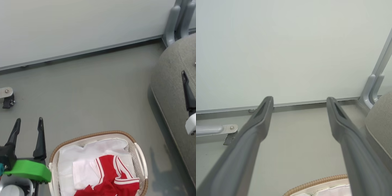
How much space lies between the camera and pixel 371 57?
0.67 meters

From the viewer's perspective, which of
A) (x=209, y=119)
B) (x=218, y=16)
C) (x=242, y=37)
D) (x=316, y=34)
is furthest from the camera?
(x=209, y=119)

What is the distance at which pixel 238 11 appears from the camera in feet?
1.38

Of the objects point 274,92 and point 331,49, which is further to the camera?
point 274,92

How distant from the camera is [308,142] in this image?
0.63 meters

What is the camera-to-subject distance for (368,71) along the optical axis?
717 millimetres

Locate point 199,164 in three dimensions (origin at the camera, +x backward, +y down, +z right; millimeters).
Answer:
(-510, 260, -365)

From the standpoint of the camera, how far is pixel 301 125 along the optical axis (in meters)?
0.70

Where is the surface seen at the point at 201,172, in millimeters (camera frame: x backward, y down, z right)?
(-490, 277, -344)

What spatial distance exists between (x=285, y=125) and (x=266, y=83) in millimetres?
245

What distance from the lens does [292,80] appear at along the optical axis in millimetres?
637

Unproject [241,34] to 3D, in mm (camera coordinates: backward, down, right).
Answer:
(-466, -227, -190)

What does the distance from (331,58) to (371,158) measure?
2.000 ft

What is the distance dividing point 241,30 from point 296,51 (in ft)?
0.73

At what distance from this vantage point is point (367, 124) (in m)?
0.57

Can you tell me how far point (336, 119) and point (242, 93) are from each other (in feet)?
1.95

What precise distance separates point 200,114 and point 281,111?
429mm

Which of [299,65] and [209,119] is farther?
[209,119]

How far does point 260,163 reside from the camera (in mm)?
533

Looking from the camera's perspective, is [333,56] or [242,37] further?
[333,56]

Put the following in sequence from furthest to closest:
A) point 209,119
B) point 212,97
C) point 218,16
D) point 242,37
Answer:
point 209,119
point 212,97
point 242,37
point 218,16

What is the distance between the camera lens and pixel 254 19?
44.6 centimetres

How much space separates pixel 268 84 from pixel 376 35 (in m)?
0.56
